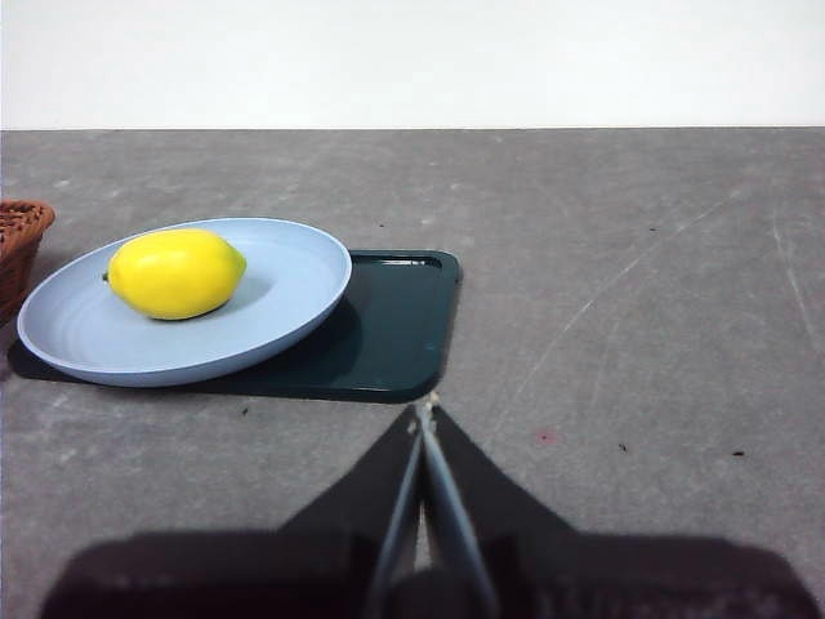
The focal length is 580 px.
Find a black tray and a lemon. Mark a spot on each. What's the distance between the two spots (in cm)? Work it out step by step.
Black tray: pixel (379, 348), depth ~ 34.9 cm
Lemon: pixel (175, 274), depth ~ 34.6 cm
Difference across the image ~ 12.8 cm
Depth difference = 34.9 - 34.6 = 0.3 cm
Distance = sqrt(difference across the image**2 + depth difference**2) = sqrt(12.8**2 + 0.3**2) = 12.8 cm
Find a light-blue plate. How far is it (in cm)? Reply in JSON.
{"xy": [75, 325], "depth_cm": 36.7}
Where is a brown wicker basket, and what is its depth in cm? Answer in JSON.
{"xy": [23, 218], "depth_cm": 39.1}
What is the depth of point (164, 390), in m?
0.334
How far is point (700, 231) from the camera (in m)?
0.473
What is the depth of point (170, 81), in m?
0.773
